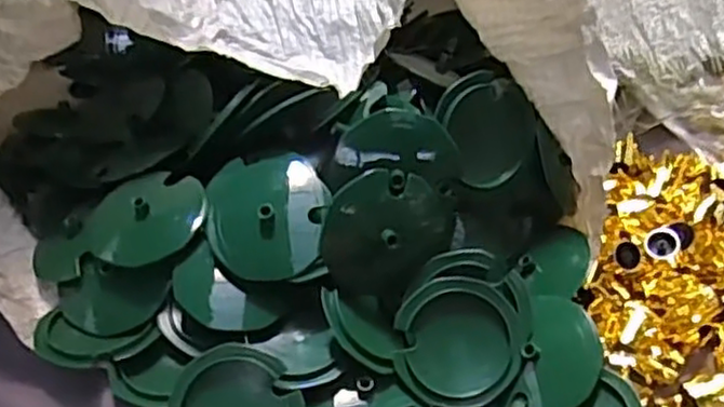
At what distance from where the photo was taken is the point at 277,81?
1.668 feet

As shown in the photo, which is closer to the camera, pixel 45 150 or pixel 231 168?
pixel 231 168

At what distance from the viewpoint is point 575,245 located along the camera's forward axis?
48.4 centimetres

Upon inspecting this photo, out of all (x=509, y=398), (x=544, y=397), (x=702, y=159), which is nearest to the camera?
(x=509, y=398)

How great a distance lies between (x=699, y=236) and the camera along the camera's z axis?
0.502 m

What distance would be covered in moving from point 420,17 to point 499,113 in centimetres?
23.6

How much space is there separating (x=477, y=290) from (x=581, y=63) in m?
0.153

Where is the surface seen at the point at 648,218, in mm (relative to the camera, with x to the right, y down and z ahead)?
(210, 11, 537)

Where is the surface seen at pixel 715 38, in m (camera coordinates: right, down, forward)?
(0.307, -0.143, 0.645)

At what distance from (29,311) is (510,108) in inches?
12.96

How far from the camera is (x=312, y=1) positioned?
565mm

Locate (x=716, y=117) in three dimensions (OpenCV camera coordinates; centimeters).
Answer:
(28.0, -6.8, 58.2)

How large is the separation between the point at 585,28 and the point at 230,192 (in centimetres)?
24.4

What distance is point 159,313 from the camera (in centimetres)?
46.8

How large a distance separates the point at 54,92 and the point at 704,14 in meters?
0.567

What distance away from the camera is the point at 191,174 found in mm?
500

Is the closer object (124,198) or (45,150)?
(124,198)

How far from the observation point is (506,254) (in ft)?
1.625

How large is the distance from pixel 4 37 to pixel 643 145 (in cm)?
49.1

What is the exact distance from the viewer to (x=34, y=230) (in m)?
0.535

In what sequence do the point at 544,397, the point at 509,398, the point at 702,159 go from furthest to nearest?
the point at 702,159 → the point at 544,397 → the point at 509,398

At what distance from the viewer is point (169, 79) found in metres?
0.600
